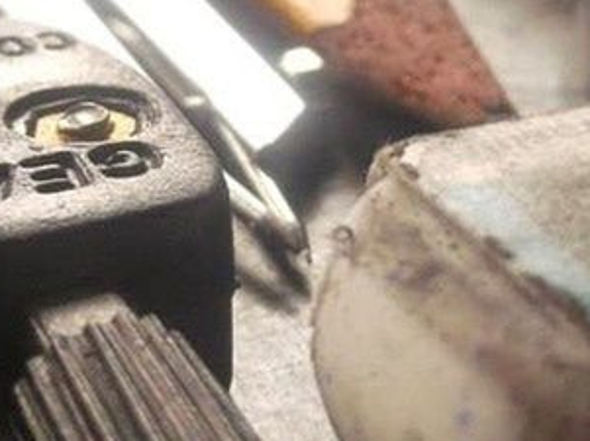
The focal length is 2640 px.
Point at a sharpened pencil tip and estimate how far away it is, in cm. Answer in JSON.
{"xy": [414, 53], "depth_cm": 16.8}
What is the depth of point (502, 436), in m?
0.129
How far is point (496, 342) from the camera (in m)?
0.129
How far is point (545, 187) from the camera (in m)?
0.133
